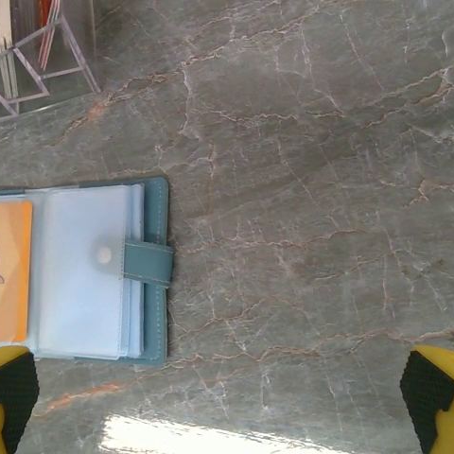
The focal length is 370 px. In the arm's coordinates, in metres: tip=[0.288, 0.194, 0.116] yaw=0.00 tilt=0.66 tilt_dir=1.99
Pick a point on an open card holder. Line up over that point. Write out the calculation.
Open card holder: pixel (159, 285)
Where the gripper would land: (278, 318)
Offset right in the image ≈ -0.062 m
Offset up in the image ≈ 0.016 m
Image right, in the arm's axes = (cos(yaw), sin(yaw)) = (cos(0.00), sin(0.00)) = (1.000, 0.000)
Image up, in the arm's axes = (-sin(yaw), cos(yaw)) = (0.000, 1.000)
Move = offset right × image right + offset up × image up = -0.062 × (1.000, 0.000) + 0.016 × (0.000, 1.000) = (-0.062, 0.016) m
Goal = tip + move = (0.288, 0.194) + (-0.062, 0.016) = (0.226, 0.210) m
Length of the move = √((-0.062)² + 0.016²) = 0.064 m
Lined up already (within 0.02 m)? 0.064 ≥ 0.02, so no
